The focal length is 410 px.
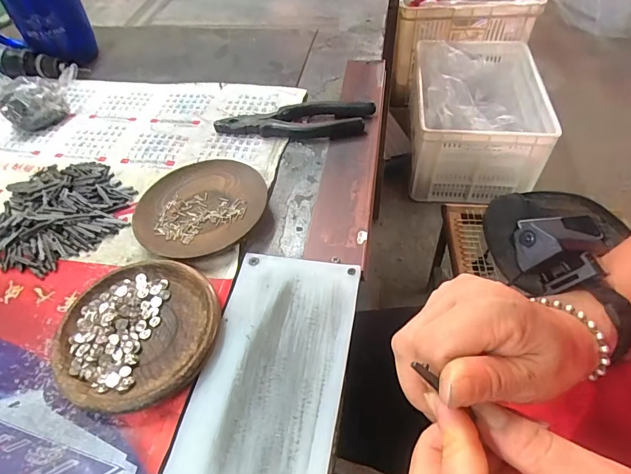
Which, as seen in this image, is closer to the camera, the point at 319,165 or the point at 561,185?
the point at 319,165

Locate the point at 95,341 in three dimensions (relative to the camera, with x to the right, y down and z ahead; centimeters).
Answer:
(-15.2, 7.2, 28.4)

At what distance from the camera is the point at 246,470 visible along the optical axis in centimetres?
23.2

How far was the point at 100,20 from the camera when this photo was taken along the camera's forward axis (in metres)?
0.697

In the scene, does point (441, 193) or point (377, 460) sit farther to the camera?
point (441, 193)

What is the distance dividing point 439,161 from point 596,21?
1.446m

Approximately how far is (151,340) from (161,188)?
15.5 cm

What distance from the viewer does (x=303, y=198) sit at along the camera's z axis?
14.99 inches

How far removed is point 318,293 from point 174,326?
0.350 feet

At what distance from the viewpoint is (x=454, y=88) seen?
110.4cm

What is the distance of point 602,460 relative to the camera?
170 mm

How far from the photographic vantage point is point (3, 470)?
251 mm

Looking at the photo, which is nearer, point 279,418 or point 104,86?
point 279,418

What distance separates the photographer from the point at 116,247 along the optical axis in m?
0.359

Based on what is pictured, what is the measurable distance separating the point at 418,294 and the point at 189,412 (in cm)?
87.3

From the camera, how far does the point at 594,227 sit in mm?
715

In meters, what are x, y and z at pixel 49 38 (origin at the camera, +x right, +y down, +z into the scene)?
(-0.352, -0.263, 0.543)

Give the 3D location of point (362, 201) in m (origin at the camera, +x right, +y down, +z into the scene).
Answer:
(0.042, -0.032, 0.367)

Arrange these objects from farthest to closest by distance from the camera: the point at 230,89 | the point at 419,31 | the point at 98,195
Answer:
the point at 419,31
the point at 230,89
the point at 98,195

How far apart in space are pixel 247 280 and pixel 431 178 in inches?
38.24

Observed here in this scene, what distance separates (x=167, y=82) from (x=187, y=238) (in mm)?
282

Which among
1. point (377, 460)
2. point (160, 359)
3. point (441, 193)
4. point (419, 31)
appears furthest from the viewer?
point (419, 31)

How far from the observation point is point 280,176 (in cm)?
40.1
